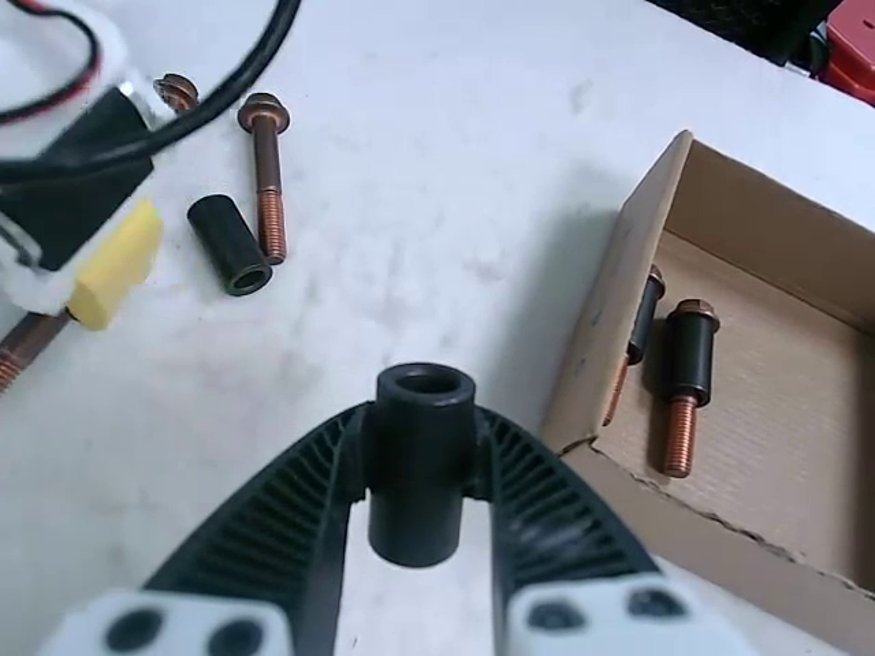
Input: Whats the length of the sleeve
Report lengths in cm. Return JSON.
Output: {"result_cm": 4.3}
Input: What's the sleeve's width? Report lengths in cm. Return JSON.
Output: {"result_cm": 2.2}
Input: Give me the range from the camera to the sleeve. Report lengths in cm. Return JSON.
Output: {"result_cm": 12.3}
